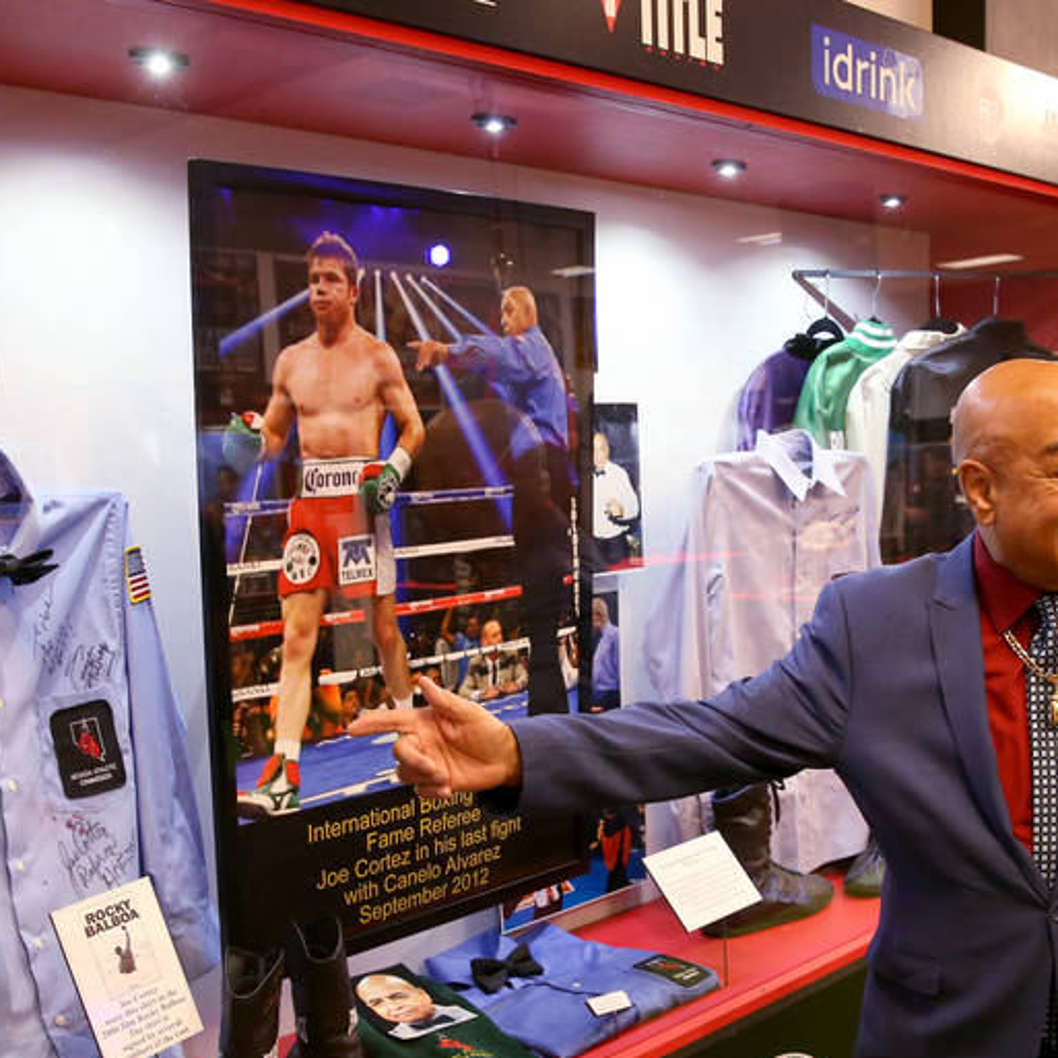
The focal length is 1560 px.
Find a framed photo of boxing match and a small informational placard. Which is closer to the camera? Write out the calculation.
Framed photo of boxing match: at (384, 524), depth ≈ 182.3 cm
Small informational placard: at (128, 974), depth ≈ 160.1 cm
Compare the depths: 160.1 < 182.3
Answer: small informational placard
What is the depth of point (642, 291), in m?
2.31
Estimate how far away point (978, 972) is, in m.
1.65
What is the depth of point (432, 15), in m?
1.59
